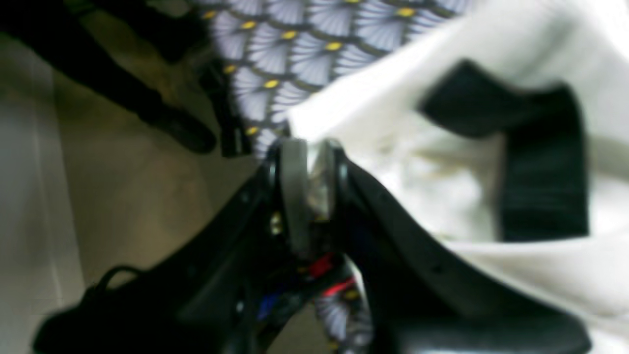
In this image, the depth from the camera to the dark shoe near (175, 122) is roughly 96.3cm.
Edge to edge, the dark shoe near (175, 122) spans 10.2cm.
